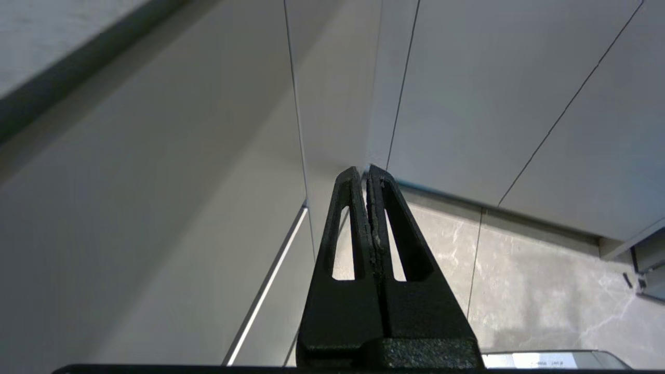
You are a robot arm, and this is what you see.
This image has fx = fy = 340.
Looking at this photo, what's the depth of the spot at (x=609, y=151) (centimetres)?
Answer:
That's 68 cm.
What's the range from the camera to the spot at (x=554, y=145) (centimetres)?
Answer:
The depth is 72 cm.
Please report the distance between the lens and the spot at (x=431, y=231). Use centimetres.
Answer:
It's 101 cm away.
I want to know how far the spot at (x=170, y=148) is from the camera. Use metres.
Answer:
About 0.21 m from the camera.
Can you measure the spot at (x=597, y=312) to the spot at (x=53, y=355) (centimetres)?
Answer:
I get 110 cm.
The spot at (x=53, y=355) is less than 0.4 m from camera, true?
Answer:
Yes.
